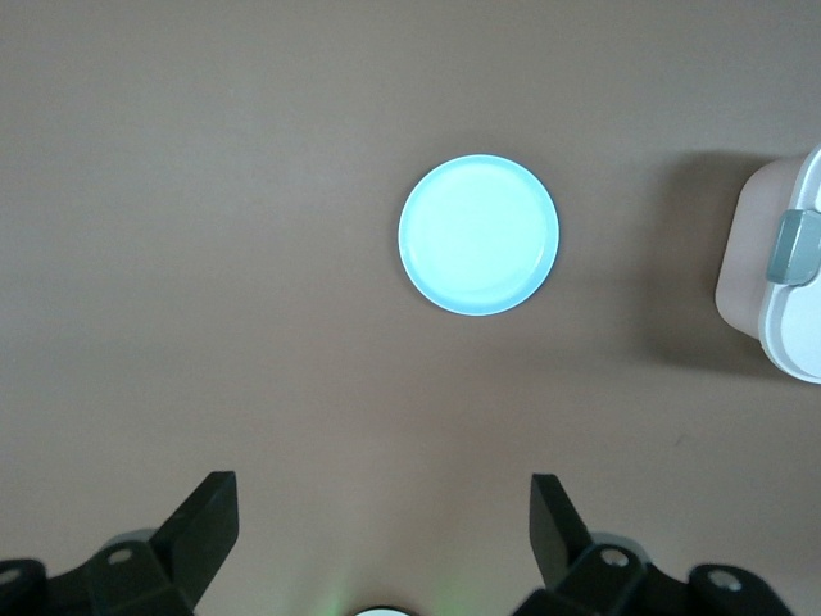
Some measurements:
For a straight-on approach to the white box @ (784, 295), shift the end effector 341 millimeters right and 53 millimeters up.
The approach-axis offset between the TCP and the white box @ (784, 295) is 283 millimeters.
